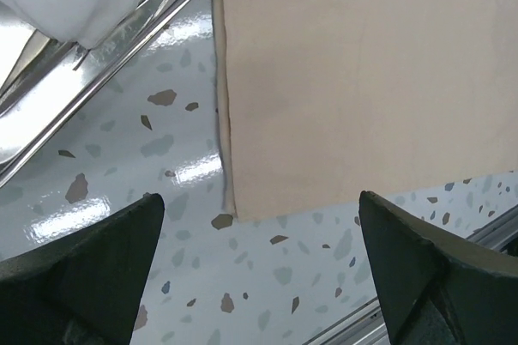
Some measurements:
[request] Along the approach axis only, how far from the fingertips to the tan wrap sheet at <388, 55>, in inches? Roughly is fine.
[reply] The tan wrap sheet at <388, 55> is 8 inches ahead.
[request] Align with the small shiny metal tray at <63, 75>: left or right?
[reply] Left, I think.
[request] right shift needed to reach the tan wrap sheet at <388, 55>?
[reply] Yep.
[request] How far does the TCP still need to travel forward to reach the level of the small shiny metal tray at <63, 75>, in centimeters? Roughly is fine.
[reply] Around 10 centimeters forward.
